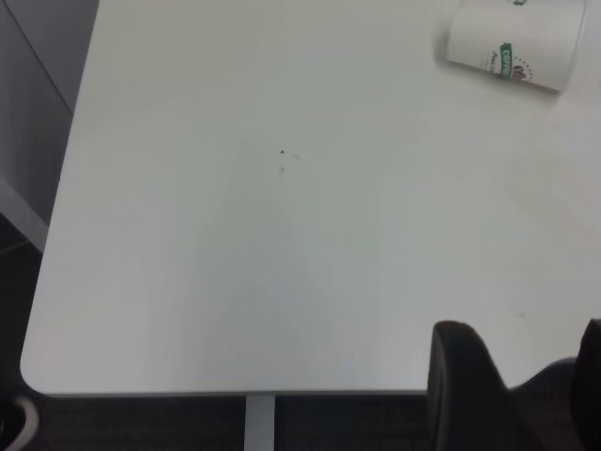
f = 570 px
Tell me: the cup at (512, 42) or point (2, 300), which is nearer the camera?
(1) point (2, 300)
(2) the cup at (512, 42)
2
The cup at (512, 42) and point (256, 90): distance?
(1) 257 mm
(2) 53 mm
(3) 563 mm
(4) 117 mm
1
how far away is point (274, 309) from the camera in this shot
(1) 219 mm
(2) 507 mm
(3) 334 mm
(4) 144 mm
2
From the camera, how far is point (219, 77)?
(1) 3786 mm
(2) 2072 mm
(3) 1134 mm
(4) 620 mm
4
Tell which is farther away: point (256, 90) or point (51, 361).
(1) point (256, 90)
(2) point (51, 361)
1
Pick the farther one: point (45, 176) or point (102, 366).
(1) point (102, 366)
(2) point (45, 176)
2
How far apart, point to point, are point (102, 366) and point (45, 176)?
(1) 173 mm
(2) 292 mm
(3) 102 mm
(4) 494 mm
4
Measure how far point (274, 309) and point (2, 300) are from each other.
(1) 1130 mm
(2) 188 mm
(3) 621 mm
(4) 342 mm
1
